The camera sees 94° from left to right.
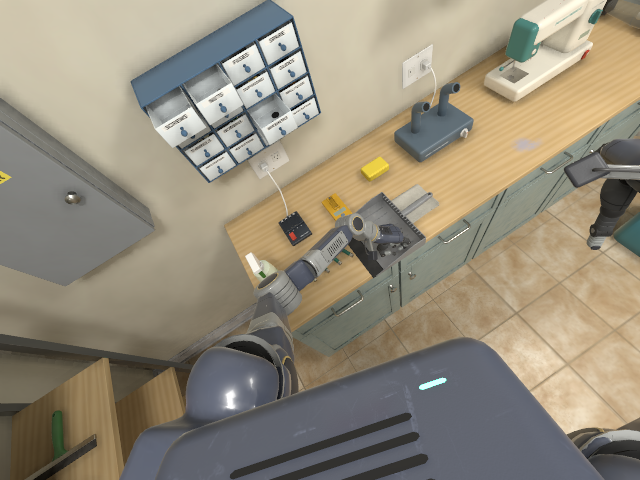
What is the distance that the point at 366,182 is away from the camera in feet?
3.97

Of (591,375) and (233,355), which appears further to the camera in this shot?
(591,375)

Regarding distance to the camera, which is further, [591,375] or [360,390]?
[591,375]

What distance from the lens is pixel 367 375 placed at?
0.479 ft

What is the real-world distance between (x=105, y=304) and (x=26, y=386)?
1.345 feet

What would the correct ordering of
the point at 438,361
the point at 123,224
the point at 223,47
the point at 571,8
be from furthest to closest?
the point at 571,8 > the point at 123,224 > the point at 223,47 > the point at 438,361

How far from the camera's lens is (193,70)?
0.71 meters

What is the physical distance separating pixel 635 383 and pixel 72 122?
94.47 inches

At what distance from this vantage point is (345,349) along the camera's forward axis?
177.7 cm

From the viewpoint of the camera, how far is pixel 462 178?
3.645 ft

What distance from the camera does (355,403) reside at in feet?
0.44

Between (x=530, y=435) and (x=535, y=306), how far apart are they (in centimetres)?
192.0

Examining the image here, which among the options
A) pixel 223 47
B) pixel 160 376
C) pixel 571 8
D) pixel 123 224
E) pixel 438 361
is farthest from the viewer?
pixel 160 376

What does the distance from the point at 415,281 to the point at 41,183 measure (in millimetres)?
1409

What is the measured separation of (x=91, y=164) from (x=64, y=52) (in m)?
0.29

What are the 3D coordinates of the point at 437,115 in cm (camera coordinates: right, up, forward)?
(47.2, 50.0, 120.1)

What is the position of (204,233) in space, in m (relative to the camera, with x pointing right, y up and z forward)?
(-0.490, 0.028, 1.269)

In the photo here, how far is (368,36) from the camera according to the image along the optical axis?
3.283ft

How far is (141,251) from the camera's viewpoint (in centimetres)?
116.9

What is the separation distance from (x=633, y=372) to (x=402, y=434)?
202.4 cm

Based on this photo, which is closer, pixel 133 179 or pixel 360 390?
pixel 360 390

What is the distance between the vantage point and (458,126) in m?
1.15

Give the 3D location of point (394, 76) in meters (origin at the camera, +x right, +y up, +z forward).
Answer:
(0.293, 0.643, 1.177)
